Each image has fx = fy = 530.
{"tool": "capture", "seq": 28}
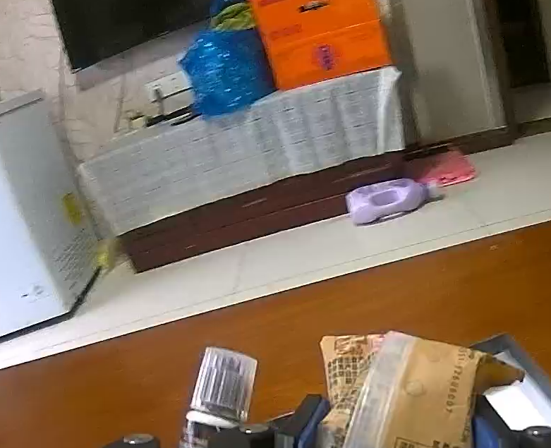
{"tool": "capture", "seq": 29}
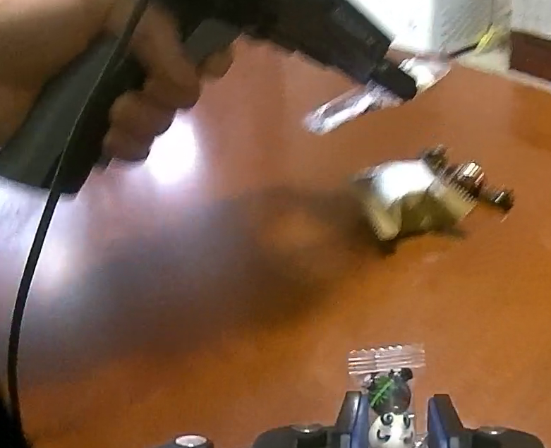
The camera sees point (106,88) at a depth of 8.8 in.
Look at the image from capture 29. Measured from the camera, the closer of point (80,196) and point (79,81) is point (79,81).
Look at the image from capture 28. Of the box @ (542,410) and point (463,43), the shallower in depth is the box @ (542,410).
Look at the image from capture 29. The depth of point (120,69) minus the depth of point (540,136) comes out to -6.8 in.
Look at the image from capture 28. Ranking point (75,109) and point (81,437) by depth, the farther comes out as point (75,109).
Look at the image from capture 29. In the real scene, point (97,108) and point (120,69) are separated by 0.8 in, point to point.
